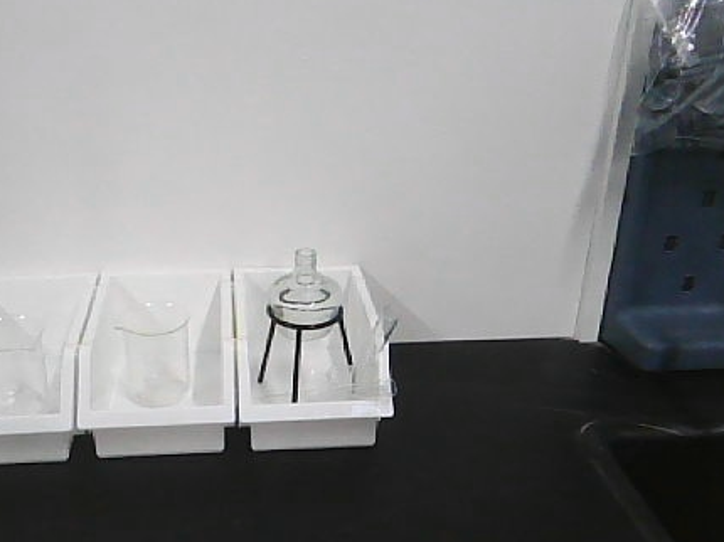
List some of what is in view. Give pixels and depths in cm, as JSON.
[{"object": "blue-grey pegboard drying rack", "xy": [676, 302], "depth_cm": 104.9}, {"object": "round glass flask", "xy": [303, 305], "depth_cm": 87.5}, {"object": "black wire tripod stand", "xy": [298, 329], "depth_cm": 86.7}, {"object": "small glass beaker right bin", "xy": [371, 379], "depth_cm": 84.0}]
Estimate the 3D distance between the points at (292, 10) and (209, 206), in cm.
23.7
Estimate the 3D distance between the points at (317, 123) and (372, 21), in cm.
12.6
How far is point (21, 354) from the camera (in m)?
1.000
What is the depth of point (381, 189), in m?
0.975
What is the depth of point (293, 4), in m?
0.884
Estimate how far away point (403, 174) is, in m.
0.969
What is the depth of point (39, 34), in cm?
87.8
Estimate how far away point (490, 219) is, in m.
1.001
